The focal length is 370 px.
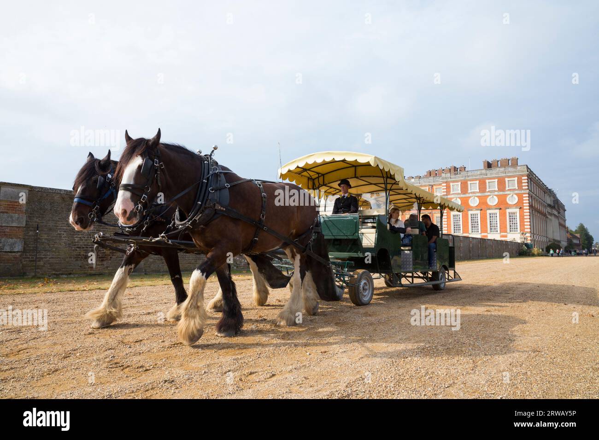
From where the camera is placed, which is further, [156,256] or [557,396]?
[156,256]

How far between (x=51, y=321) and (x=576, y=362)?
21.6ft

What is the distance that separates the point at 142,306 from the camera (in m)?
6.70

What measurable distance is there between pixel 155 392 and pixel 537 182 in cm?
7766

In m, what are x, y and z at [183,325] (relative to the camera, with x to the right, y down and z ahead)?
(-1.30, 1.19, 4.12)

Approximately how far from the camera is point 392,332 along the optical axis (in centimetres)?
484

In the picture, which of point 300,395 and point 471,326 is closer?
point 300,395

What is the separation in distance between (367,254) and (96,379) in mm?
5283

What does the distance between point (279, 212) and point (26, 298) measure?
19.0ft

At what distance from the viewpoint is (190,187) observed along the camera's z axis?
14.1ft

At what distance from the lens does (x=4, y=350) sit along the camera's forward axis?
3.95 m

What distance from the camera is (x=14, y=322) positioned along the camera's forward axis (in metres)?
5.16

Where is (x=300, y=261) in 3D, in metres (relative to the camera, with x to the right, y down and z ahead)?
(0.02, 0.67, 5.93)

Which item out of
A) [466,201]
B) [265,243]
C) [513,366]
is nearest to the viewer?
[513,366]

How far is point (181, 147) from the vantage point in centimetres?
457

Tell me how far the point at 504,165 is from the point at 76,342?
7016cm

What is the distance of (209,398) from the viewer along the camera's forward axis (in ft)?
9.02

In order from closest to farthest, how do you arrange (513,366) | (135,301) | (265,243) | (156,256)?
(513,366) < (265,243) < (135,301) < (156,256)

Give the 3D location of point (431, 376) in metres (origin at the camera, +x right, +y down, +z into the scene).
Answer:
(1.15, 1.37, 3.21)

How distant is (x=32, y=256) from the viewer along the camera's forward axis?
11203 millimetres

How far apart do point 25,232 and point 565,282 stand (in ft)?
55.4

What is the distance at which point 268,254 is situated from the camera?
6410 mm

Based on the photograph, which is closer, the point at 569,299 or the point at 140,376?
the point at 140,376
